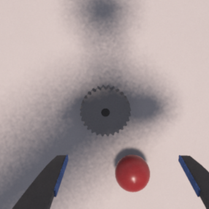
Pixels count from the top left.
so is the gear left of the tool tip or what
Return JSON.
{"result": true}
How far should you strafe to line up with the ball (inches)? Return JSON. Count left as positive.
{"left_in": -0.5}
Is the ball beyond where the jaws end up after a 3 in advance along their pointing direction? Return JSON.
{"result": false}
